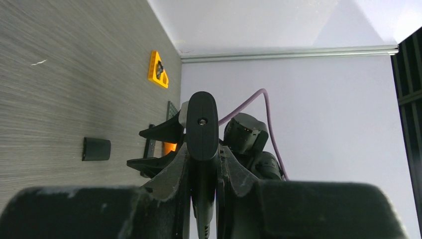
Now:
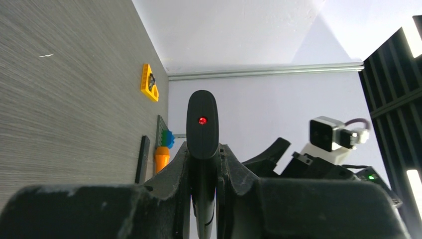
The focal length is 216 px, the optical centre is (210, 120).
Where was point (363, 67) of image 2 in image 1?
[397, 51]
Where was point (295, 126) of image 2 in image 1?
[312, 114]
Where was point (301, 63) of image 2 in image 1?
[324, 46]
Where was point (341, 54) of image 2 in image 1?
[372, 35]
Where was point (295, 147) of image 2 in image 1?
[309, 137]
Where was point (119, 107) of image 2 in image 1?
[123, 100]
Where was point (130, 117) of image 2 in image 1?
[135, 108]
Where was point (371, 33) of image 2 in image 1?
[411, 12]
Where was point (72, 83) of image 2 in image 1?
[69, 85]
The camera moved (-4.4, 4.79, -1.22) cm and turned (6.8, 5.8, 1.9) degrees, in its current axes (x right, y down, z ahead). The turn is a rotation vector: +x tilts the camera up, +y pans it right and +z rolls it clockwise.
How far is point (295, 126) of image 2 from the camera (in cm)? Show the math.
Same point in image 1: (312, 114)
Lens distortion: small
Without the rotation = (312, 114) rotated by (-6.8, -5.8, -1.9) degrees = (287, 137)
Shift in y = 137 - 126 = 11 px
Pixels from centre = 137 - 120 = 17 px
Depth = (focal length × move down - pixels from centre × move ahead) / shift = (216 × 4.79 - 17 × (-1.22)) / 11 = (1034.64 - (-20.74)) / 11 = 1055.38 / 11 = 95.9 cm
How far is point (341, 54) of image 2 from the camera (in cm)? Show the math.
Same point in image 1: (372, 35)
Lens distortion: small
Without the rotation = (372, 35) rotated by (-6.8, -5.8, -1.9) degrees = (333, 63)
Shift in y = 63 - 54 = 9 px, too small to triangulate
Depth ≈ 95.2 cm
